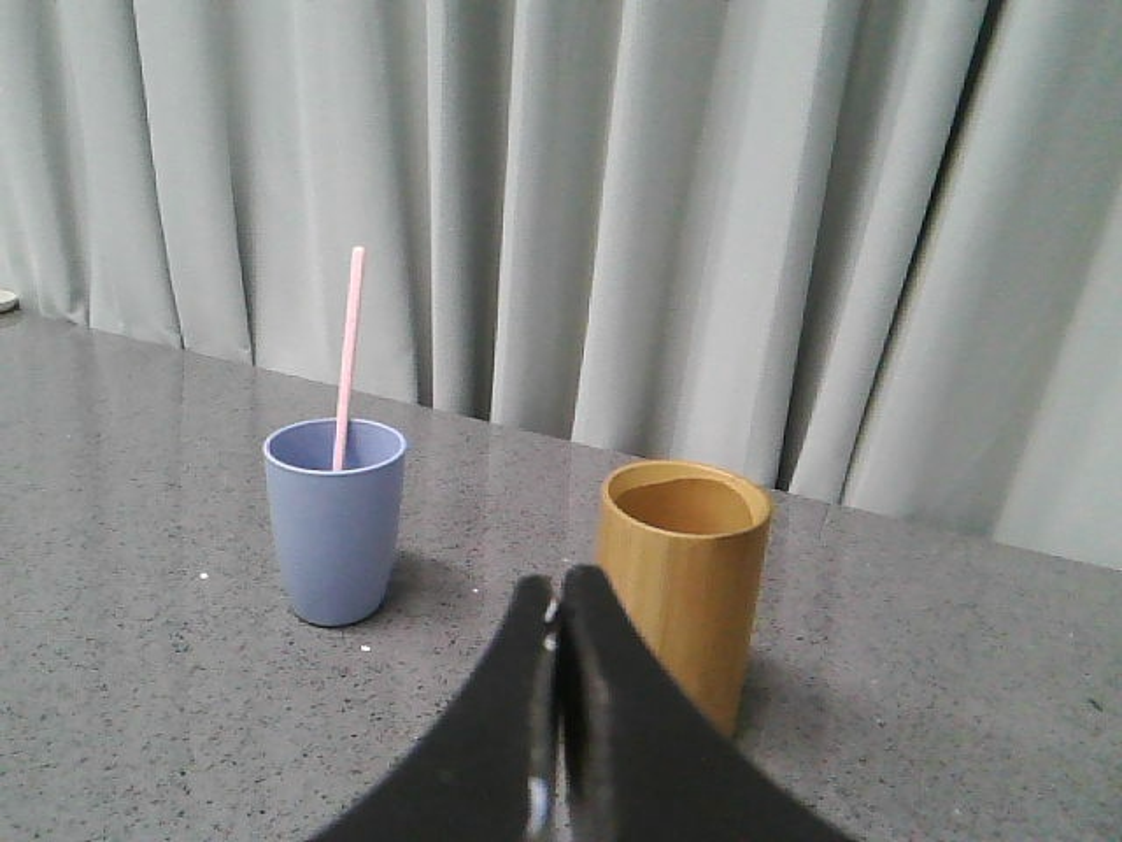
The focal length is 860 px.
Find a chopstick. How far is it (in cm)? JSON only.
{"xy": [347, 341], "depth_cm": 52.2}
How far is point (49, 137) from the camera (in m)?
0.939
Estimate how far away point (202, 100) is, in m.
0.828
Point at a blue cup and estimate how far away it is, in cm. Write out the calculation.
Pixel: (337, 521)
Endpoints: (272, 521), (397, 521)
Apparent size = 397 - 272 = 125 px
Actual size ~ 6.7 cm
Distance = focal length * actual size / apparent size = 860 * 6.7 / 125 = 46.1 cm
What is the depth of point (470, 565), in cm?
57.6
